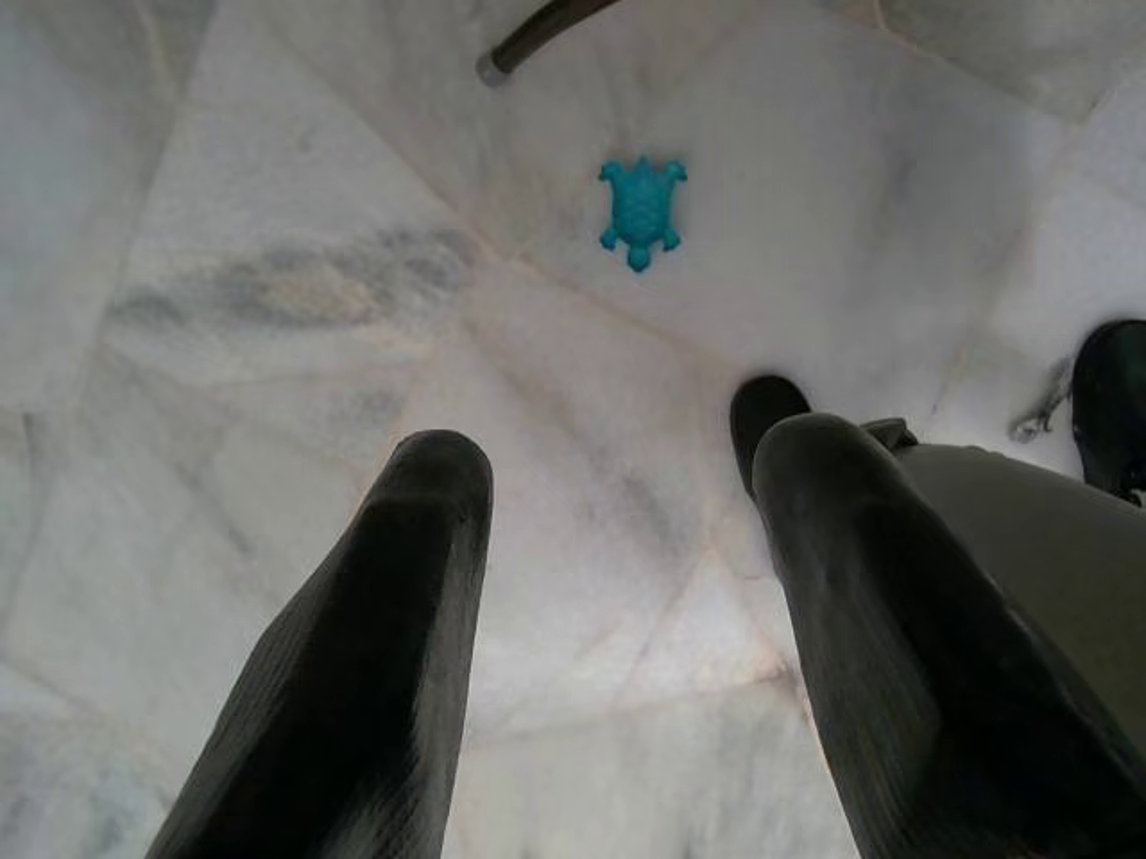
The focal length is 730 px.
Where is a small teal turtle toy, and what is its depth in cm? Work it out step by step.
Pixel: (641, 210)
Opposite edges: (642, 156), (642, 271)
Span in the image = 271 - 156 = 115 px
Physical span: about 9.2 cm
Distance = focal length * physical span / span in the image = 730 * 9.2 / 115 = 58.4 cm
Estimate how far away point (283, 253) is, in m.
0.67
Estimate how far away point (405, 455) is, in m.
0.09
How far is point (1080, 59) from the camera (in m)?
0.56
